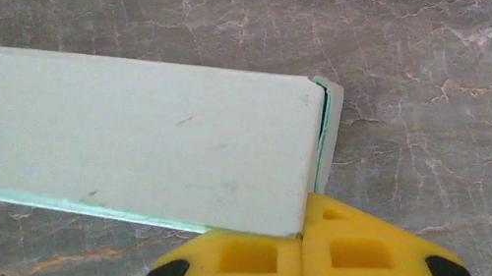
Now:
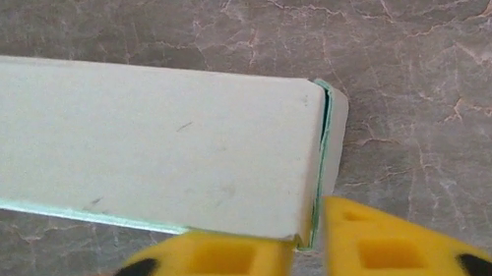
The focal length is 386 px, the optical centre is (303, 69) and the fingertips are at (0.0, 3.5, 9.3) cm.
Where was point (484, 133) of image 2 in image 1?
[470, 113]
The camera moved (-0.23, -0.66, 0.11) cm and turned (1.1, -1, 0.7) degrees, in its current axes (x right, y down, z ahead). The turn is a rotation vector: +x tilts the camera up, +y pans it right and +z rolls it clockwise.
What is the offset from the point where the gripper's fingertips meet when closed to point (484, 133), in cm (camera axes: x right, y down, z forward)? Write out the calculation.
Same point in image 1: (470, 113)
Lens distortion: small
With the camera's turn undone = (470, 113) rotated by (-1.1, 1, -0.7) degrees = (479, 119)
Disparity in y = 119 − 133 = -14 px
Pixels from centre = 119 − 69 = 50 px
Depth = (focal length × move down − pixels from centre × move ahead) ÷ disparity = (386 × (-0.66) − 50 × 0.11) ÷ (-14) = (-254.76 − 5.5) ÷ (-14) = -260.26 ÷ (-14) = 18.6 cm
Right of the camera = (x − centre x) × depth ÷ focal length = (484 − 303) × 18.6 ÷ 386 = 8.7 cm
Down from the camera = (y − centre y) × depth ÷ focal length = (133 − 69) × 18.6 ÷ 386 = 3.1 cm
Offset = (right, down, depth) − fingertips = (8.7, 3.1, 18.6) − (0.0, 3.5, 9.3) = (8.7, -0.4, 9.3) cm
Between the fingers? no
